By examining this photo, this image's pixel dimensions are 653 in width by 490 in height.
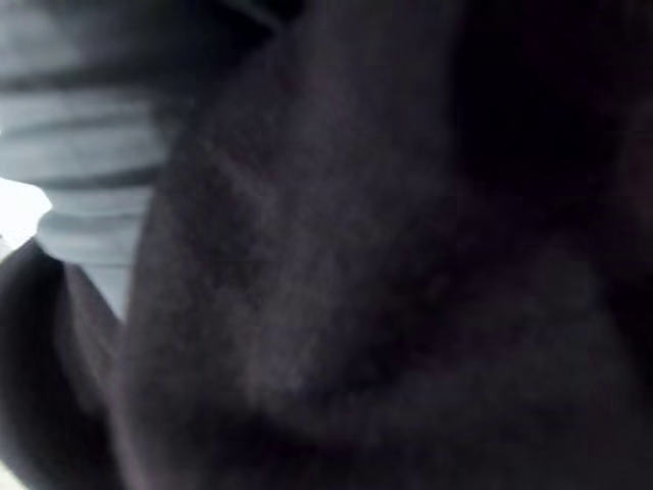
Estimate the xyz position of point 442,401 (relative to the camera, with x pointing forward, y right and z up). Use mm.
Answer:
(47, 19, -22)

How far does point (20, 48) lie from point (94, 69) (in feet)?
0.064

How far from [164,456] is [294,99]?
0.202 feet

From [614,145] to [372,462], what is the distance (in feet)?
0.245

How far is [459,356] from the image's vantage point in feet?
0.160

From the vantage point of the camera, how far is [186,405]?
52 mm

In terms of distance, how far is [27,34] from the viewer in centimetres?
7.0

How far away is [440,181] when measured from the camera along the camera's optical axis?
52 mm

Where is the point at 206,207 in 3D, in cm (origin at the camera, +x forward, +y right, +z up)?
(5.4, -1.9, 0.9)

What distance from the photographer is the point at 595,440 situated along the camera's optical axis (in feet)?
0.139

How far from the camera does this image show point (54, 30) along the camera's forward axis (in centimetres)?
6.9

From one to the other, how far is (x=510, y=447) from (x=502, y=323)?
0.058ft

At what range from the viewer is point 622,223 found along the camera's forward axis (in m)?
0.057

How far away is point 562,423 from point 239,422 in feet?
0.161

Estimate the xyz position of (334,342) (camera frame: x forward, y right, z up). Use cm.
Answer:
(5.0, 0.3, -1.4)

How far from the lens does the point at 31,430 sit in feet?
0.257

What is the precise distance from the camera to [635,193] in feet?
0.194
